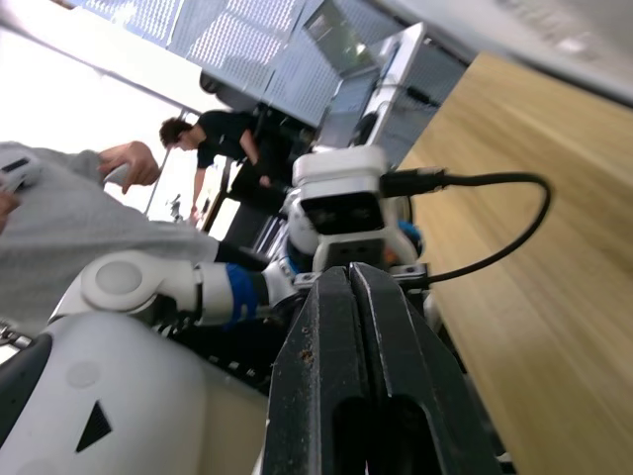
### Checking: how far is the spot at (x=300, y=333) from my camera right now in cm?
7.1

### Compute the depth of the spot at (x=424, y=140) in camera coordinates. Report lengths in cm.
67.2

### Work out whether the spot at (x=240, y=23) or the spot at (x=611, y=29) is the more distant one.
spot at (x=240, y=23)

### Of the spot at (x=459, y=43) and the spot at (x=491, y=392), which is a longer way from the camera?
spot at (x=459, y=43)

